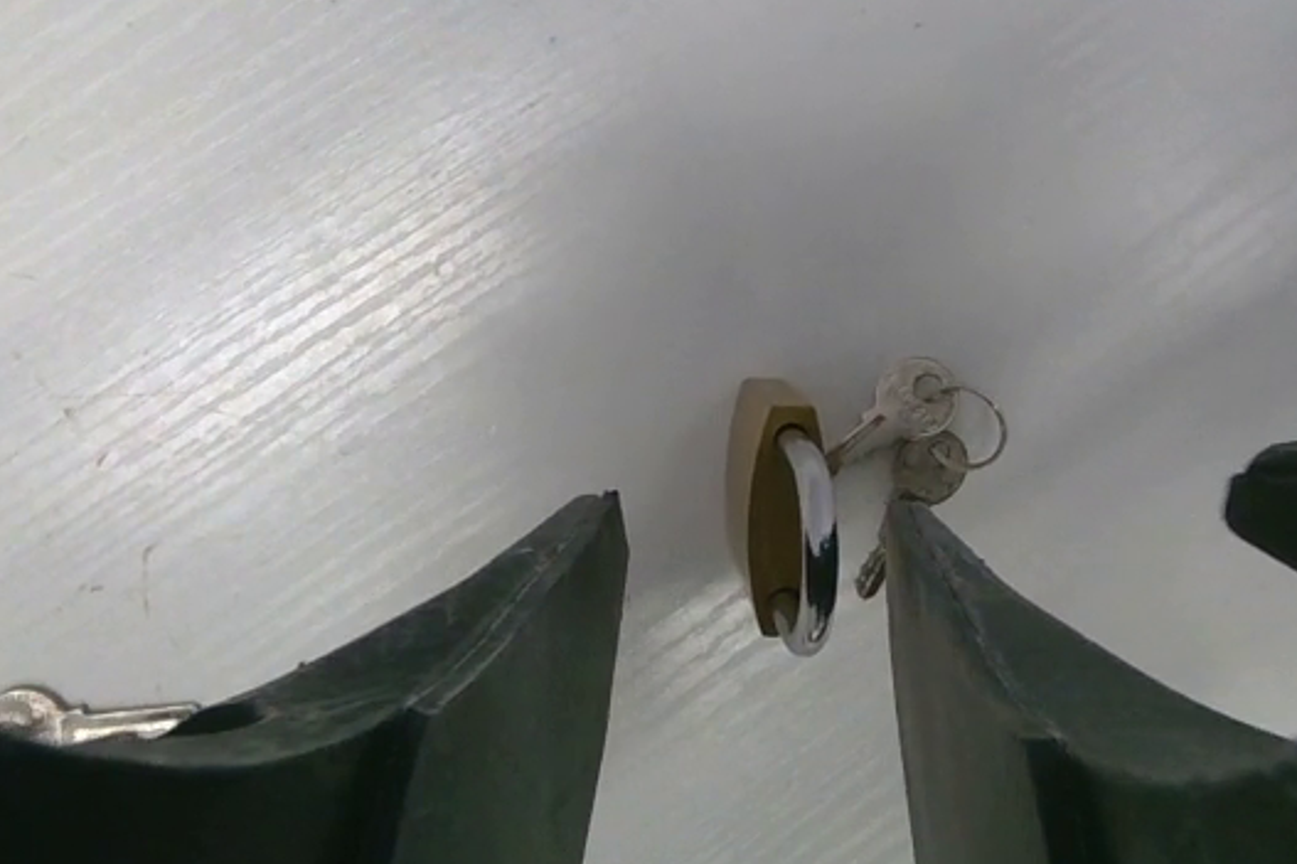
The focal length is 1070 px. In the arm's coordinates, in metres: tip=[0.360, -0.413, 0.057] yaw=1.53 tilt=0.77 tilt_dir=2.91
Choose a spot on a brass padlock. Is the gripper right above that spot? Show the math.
Brass padlock: at (781, 486)
Where the gripper would land: (749, 501)
Gap right in the image ≈ 0.005 m
Gap up in the image ≈ 0.003 m
Image right, in the arm's axes = (cos(yaw), sin(yaw)) = (cos(1.53), sin(1.53)) = (0.041, 0.999)
Image up, in the arm's axes = (-sin(yaw), cos(yaw)) = (-0.999, 0.041)
Move = gap right · image right + gap up · image up = 0.005 · (0.041, 0.999) + 0.003 · (-0.999, 0.041) = (-0.003, 0.005) m
New position = tip + move = (0.360, -0.413) + (-0.003, 0.005) = (0.357, -0.408) m
Distance to move = √((-0.003)² + 0.005²) = 0.006 m
Lined up (within 0.02 m)? 0.006 < 0.02, so yes
